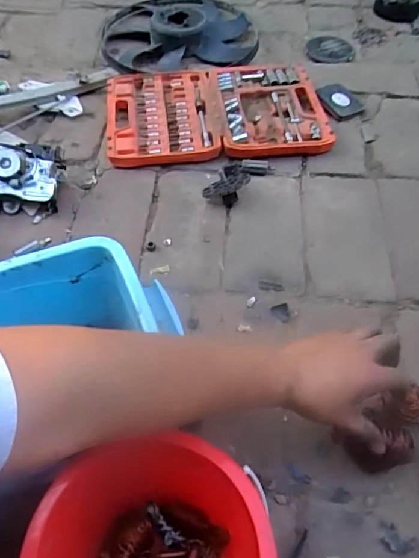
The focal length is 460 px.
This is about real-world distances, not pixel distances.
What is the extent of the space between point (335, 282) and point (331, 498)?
0.885 ft

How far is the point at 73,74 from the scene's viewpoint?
2.917 ft

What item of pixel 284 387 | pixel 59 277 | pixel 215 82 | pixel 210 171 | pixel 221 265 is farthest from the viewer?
pixel 215 82

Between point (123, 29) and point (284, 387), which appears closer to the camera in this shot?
point (284, 387)

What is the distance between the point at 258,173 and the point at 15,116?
1.500 ft

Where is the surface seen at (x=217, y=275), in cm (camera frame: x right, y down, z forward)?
(1.0, -0.6, 64.7)

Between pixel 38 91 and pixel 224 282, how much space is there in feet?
1.85

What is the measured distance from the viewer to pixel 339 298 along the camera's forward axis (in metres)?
0.62

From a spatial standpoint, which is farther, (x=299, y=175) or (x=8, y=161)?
(x=299, y=175)

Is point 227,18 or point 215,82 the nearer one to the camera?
point 215,82

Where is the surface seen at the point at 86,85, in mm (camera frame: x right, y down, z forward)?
(-242, -380, 877)

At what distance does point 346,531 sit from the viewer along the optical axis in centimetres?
47.1

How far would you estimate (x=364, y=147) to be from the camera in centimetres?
79.8

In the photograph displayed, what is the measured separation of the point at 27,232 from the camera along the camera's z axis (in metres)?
0.69

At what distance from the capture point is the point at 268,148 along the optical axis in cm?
77.1

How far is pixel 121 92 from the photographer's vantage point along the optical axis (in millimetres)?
853

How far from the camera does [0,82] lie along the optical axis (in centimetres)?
87.1

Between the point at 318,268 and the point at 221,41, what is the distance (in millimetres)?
598

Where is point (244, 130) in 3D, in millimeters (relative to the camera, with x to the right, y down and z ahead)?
(59, -253, 774)

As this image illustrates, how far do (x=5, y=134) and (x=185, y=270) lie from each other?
16.96 inches

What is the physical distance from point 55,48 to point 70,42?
3.8 cm

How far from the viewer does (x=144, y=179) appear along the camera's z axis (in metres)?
0.75

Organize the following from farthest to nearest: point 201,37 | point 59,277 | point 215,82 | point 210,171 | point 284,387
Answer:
point 201,37, point 215,82, point 210,171, point 59,277, point 284,387
